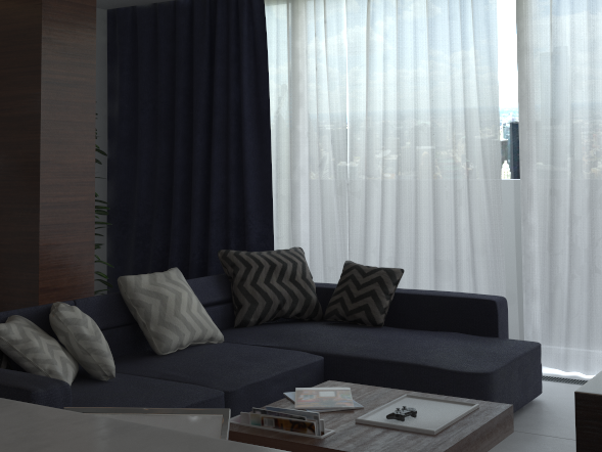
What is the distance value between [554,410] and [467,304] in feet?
2.45

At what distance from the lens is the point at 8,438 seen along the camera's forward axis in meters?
1.66

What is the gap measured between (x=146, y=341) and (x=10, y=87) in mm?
1906

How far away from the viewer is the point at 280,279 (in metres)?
5.51

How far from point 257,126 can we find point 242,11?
857 mm

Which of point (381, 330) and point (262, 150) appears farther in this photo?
point (262, 150)

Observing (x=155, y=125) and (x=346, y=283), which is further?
(x=155, y=125)

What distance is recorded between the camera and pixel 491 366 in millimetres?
4377

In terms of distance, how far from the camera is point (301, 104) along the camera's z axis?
6464 mm

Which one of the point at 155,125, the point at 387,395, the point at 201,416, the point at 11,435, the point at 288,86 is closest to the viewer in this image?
the point at 11,435

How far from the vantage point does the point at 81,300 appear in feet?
14.7

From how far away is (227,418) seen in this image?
202 cm

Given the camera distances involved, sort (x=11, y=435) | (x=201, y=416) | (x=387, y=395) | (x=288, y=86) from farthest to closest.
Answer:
(x=288, y=86)
(x=387, y=395)
(x=201, y=416)
(x=11, y=435)

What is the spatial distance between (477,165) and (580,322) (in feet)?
3.72

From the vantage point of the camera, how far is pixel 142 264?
7.23 meters

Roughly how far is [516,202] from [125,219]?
10.5 ft

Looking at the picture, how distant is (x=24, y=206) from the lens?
5.54m

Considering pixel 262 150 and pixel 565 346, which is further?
pixel 262 150

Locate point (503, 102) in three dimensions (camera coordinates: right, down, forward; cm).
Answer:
(130, -79, 574)

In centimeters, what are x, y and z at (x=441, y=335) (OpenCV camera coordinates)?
(76, 59, 501)

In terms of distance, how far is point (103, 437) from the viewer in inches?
65.2

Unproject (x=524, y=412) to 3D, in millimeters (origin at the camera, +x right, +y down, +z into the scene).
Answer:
(1123, 925, 4681)

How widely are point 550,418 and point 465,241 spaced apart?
155 centimetres
